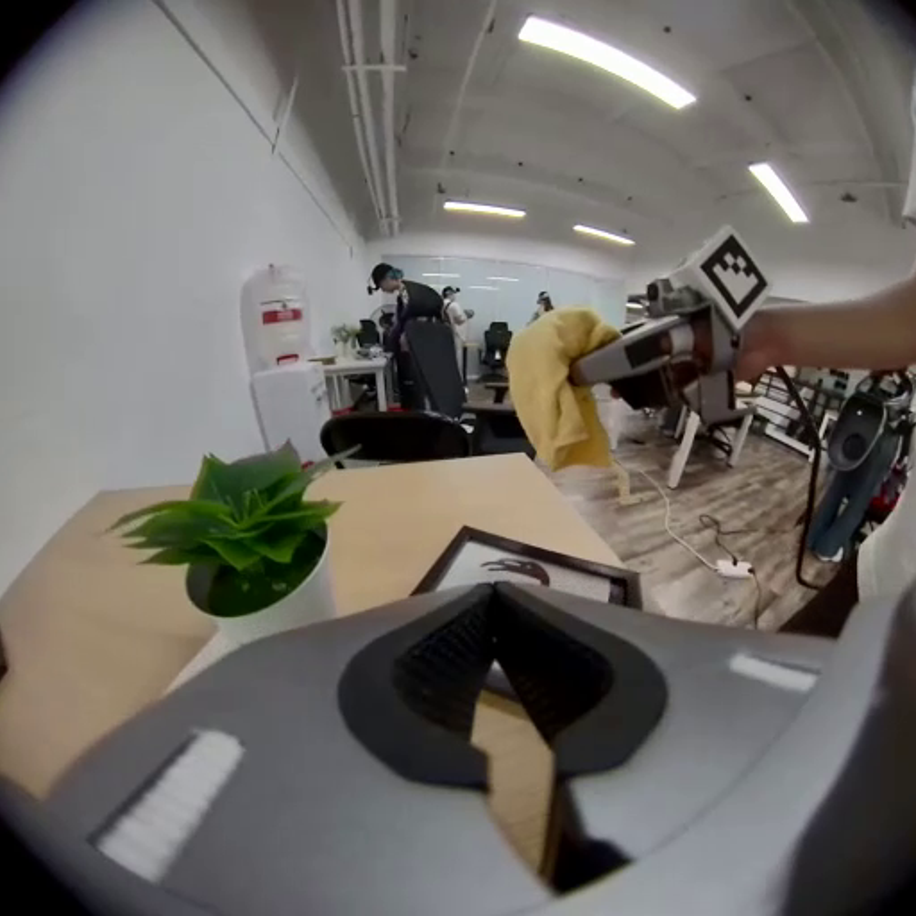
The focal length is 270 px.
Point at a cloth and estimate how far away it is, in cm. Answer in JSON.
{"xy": [557, 387], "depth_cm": 21.5}
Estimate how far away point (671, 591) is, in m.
0.951
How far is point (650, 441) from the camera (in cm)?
250.3
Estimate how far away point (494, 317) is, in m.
4.483
